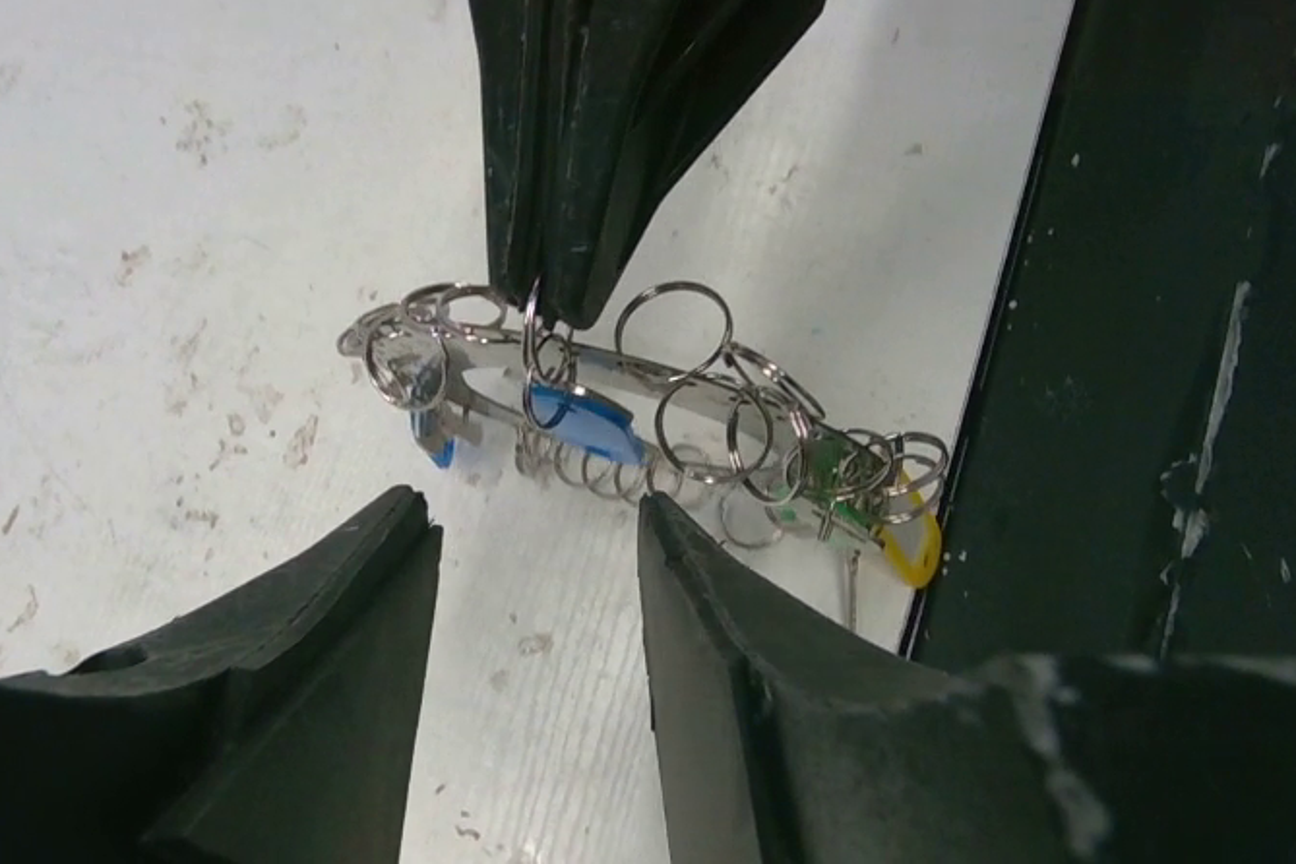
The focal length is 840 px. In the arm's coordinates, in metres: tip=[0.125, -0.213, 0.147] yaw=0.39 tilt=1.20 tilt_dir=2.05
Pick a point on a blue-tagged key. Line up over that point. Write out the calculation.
Blue-tagged key: at (595, 423)
Where the gripper would land: (647, 584)
Gap right in the picture ≈ 0.010 m (as if seen from straight overhead; perspective puts the point's pixel left of the landing spot)
Gap up in the picture ≈ 0.019 m
Picture right, in the arm's axes = (cos(yaw), sin(yaw)) = (cos(0.39), sin(0.39)) = (0.925, 0.380)
Picture up, in the arm's axes = (-sin(yaw), cos(yaw)) = (-0.380, 0.925)
Move = gap right * picture right + gap up * picture up = 0.010 * (0.925, 0.380) + 0.019 * (-0.380, 0.925) = (0.002, 0.021) m
Goal = tip + move = (0.125, -0.213) + (0.002, 0.021) = (0.127, -0.192) m
Distance to move = sqrt(0.002^2 + 0.021^2) = 0.021 m
Lined up before moving (within 0.02 m)? 0.021 >= 0.02, so no
